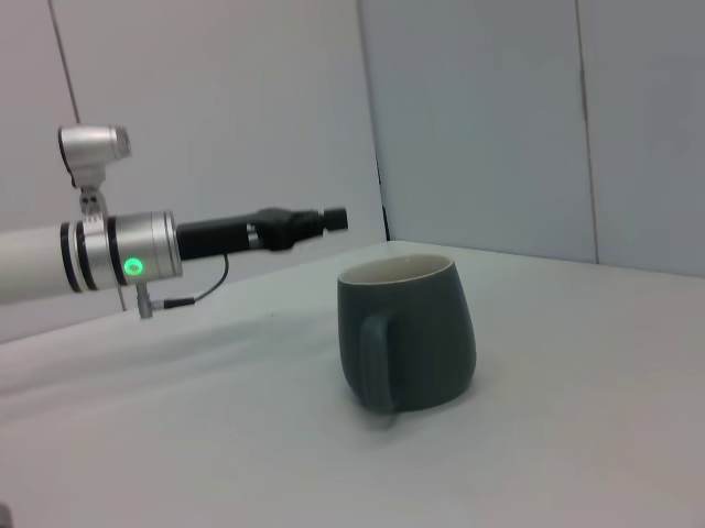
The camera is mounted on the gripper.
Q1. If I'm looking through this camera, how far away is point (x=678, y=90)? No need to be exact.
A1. 0.60 meters

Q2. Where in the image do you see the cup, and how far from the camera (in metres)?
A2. (x=408, y=333), 0.43 meters

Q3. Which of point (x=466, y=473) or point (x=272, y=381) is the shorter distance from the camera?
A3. point (x=466, y=473)

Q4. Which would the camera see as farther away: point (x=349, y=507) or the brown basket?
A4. This photo doesn't show any brown basket.

